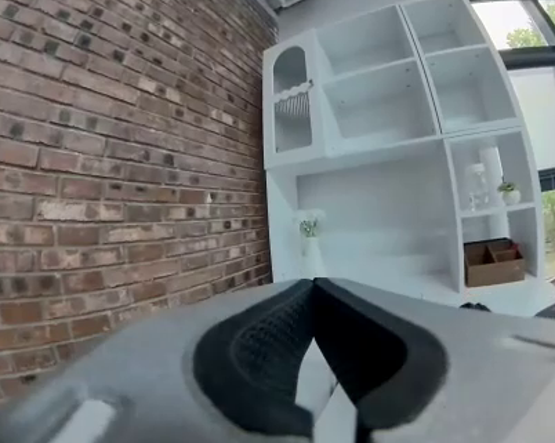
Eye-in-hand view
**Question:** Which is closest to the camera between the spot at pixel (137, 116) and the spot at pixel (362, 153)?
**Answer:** The spot at pixel (137, 116).

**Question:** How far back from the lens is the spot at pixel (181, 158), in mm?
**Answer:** 697 millimeters.

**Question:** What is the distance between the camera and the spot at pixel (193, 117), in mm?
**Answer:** 722 millimeters.

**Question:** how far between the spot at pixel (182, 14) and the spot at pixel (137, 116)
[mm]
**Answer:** 521 millimeters.

